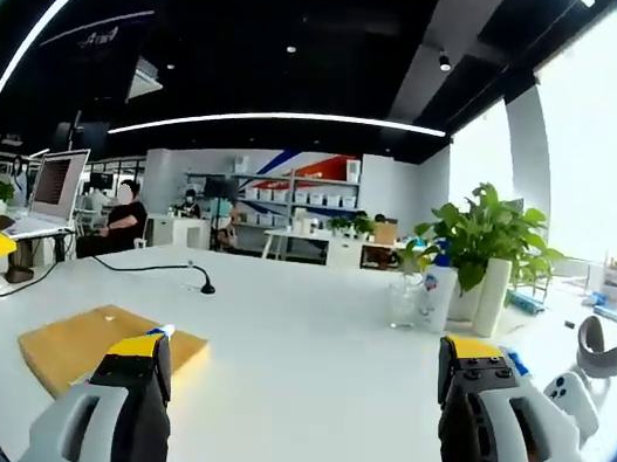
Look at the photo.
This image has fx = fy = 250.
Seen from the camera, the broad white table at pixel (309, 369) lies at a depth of 12 in.
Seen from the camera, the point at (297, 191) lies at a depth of 202 in.
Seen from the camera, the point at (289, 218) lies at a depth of 201 in.
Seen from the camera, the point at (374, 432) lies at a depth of 7 in.
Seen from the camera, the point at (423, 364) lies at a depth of 13 in.
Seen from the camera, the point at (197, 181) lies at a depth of 208 in.
